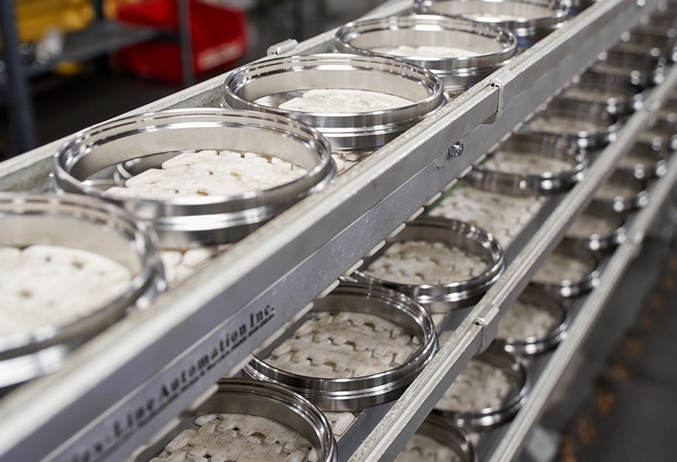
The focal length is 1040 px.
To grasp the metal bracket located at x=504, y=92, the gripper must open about 0.021 meters.
